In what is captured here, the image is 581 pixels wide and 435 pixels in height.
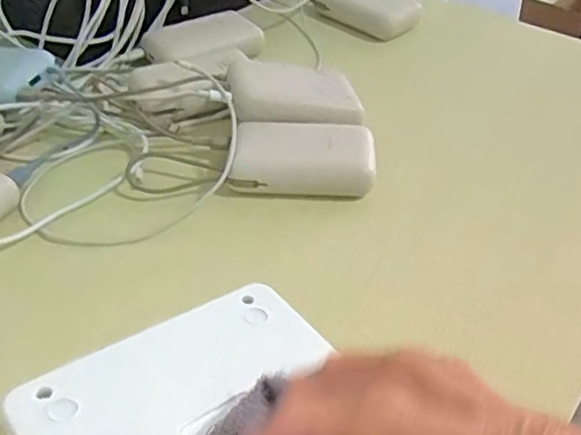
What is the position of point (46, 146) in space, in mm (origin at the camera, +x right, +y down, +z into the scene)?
(-185, -54, 477)

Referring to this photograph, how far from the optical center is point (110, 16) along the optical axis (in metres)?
0.54

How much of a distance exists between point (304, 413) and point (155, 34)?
45.9 cm

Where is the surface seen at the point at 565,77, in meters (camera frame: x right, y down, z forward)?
(0.280, -0.143, 0.620)

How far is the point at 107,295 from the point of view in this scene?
15.17 inches

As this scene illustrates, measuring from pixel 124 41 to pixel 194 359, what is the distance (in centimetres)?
37.0

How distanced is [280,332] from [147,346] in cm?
6.2

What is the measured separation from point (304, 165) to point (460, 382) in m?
0.24

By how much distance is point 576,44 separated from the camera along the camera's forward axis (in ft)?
2.00

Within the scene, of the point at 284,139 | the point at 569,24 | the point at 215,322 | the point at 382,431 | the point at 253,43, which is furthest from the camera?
the point at 569,24

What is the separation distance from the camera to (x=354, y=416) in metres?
0.20

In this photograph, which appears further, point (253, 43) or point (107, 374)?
point (253, 43)

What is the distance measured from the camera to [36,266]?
1.243ft

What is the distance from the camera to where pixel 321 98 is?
469 mm

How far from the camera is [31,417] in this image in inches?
9.50

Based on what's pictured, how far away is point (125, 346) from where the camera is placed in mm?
277

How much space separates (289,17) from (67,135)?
0.28 m

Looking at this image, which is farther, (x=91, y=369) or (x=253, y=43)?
(x=253, y=43)

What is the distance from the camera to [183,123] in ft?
1.65

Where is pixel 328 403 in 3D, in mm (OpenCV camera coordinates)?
(12, 61, 203)

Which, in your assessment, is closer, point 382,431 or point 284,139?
point 382,431

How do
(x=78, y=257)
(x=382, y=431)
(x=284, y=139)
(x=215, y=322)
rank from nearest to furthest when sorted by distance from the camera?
(x=382, y=431)
(x=215, y=322)
(x=78, y=257)
(x=284, y=139)

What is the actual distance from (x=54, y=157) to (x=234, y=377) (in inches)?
10.68
